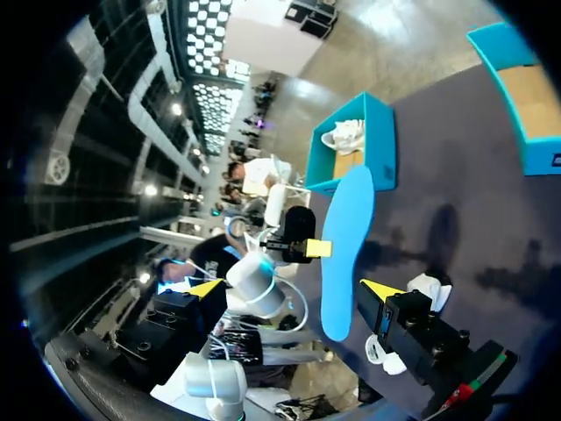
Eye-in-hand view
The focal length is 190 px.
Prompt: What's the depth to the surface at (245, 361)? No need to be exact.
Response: 1.3 meters

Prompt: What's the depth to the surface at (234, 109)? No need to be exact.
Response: 6.5 meters

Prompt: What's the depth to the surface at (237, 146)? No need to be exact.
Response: 6.6 meters

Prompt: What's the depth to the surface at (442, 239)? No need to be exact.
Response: 0.3 meters

